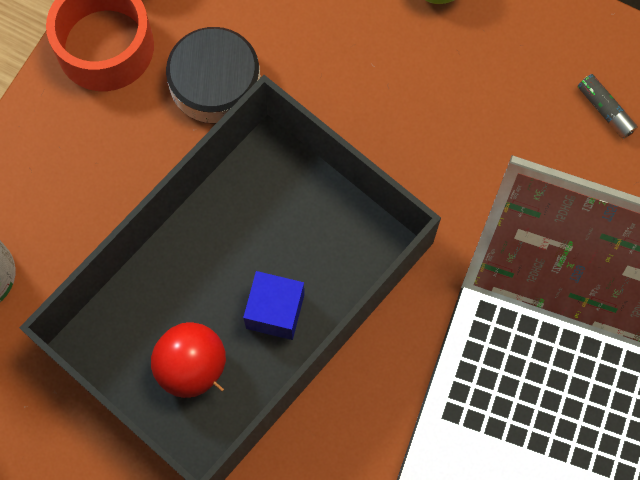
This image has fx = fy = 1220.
Q1. What's the length of the vector from the can at (211, 72) to the battery at (607, 106)?
A1. Approx. 363 millimetres

Q2. Depth of pixel (249, 172) from the viewer?
A2. Approx. 1112 millimetres

Q3. Depth of the cube at (274, 305) from the viewer?
A3. Approx. 1032 millimetres

